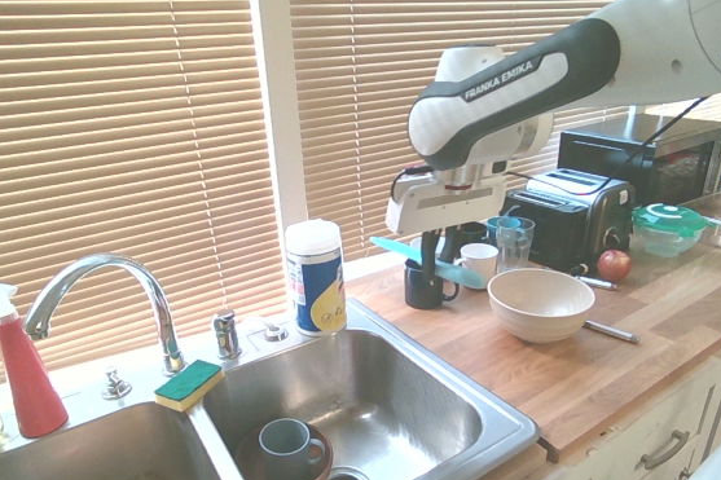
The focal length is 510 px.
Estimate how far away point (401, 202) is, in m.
0.734
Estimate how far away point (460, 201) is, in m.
0.776
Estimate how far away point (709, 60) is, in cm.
40.2
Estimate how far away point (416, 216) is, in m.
0.750
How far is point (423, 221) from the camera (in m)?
0.762
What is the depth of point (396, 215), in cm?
74.8
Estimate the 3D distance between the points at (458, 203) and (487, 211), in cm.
6.4
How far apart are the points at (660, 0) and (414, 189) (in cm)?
37.1
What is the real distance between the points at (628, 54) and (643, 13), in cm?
3.1
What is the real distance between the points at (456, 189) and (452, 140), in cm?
20.2
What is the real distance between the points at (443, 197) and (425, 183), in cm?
4.7
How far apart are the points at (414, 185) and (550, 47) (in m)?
0.293
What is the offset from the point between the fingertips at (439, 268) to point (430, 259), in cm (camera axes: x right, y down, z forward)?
-1.7, -1.5, -1.2
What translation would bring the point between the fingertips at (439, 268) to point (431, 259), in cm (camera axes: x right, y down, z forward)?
-1.6, -1.5, -1.6
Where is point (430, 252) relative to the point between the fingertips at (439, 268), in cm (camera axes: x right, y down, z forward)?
-1.8, -2.5, -2.0
